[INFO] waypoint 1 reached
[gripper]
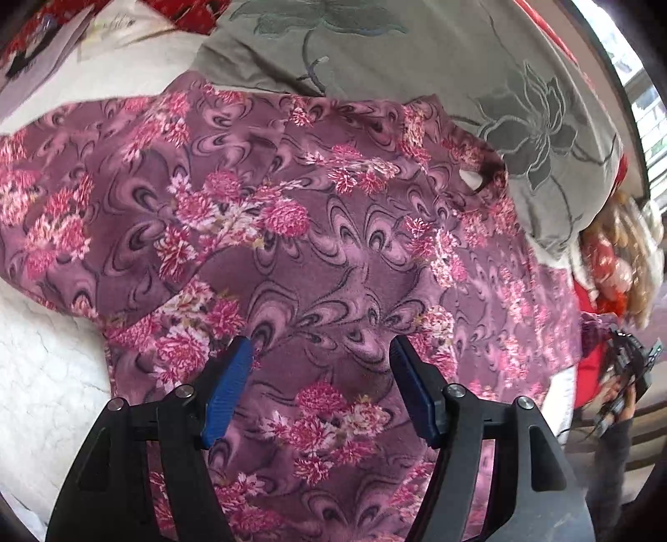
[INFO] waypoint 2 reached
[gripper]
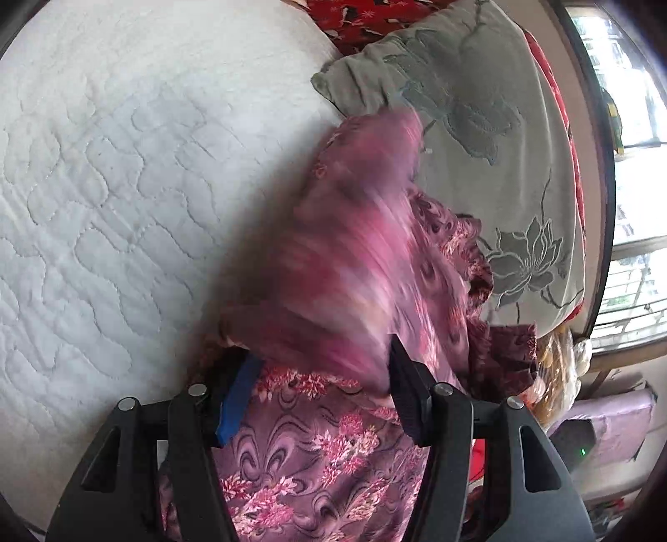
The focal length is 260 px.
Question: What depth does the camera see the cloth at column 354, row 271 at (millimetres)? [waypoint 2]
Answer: About 93 mm

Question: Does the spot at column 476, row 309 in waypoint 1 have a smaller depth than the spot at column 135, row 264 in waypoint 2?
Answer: No

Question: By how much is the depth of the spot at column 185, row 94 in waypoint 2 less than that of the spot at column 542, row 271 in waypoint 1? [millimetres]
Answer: 164 mm

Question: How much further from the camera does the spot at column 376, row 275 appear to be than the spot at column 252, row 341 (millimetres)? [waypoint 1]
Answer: About 33 mm

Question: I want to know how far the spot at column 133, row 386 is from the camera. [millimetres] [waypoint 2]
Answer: About 70 mm

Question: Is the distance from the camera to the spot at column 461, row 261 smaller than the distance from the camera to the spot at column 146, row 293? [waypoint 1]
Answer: No

